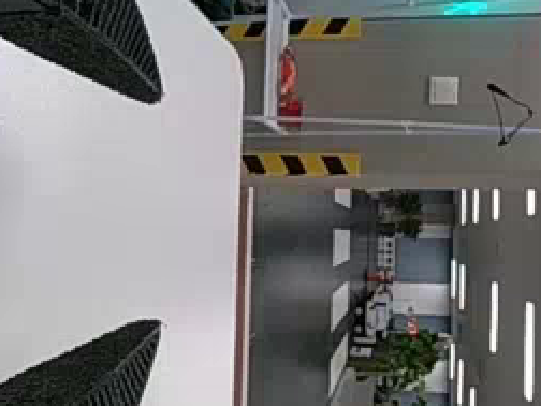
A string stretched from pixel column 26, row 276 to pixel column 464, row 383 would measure 10.5 metres.
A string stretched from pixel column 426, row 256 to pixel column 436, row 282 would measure 0.7 metres.
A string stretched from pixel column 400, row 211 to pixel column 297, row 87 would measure 9.8 metres.
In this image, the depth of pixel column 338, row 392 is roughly 6.9 metres.
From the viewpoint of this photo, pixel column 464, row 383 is 9.1 metres away.
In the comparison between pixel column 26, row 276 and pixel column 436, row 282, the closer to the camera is pixel column 26, row 276.
